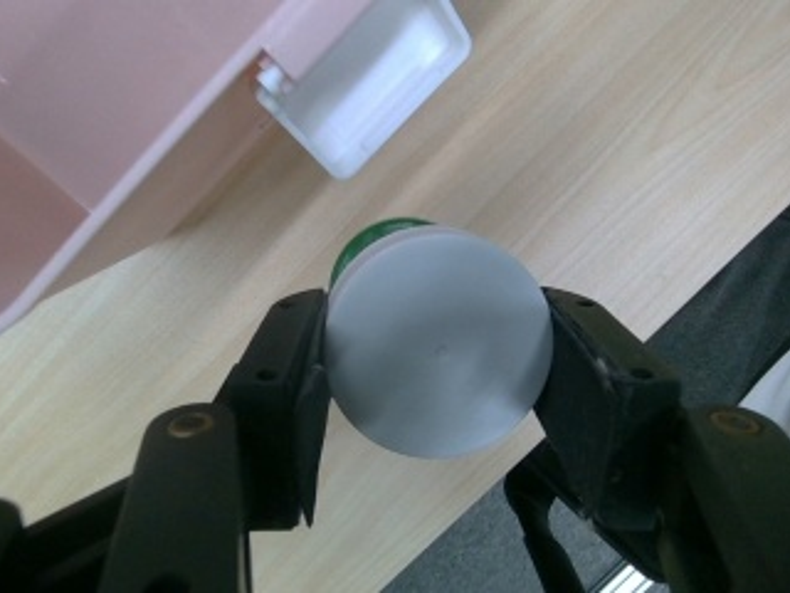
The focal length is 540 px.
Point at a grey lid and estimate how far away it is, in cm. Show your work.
Position in the image: (438, 354)
Endpoints: (438, 226), (438, 458)
Size in the image = 458 − 226 = 232 px
Real size ≈ 3.7 cm
Depth = focal length × real size / size in the image = 540 × 3.7 / 232 = 8.6 cm
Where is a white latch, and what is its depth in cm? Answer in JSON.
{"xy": [371, 80], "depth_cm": 12.5}
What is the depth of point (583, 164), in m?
0.242
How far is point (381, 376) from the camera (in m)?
0.083
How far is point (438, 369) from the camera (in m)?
0.083
